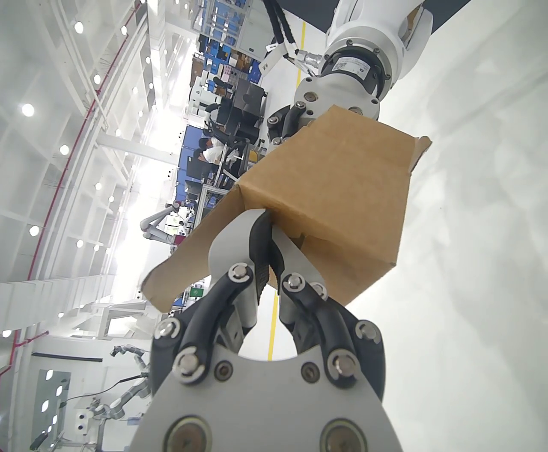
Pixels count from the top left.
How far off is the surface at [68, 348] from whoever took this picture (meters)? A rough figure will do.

5.39 meters

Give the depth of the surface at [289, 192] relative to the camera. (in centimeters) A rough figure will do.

12 centimeters

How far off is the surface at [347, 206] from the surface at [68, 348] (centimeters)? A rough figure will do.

854 centimeters

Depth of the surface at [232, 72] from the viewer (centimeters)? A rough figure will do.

661 centimeters

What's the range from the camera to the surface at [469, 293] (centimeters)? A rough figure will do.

24 centimeters

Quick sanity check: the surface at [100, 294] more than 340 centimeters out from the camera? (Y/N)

Y

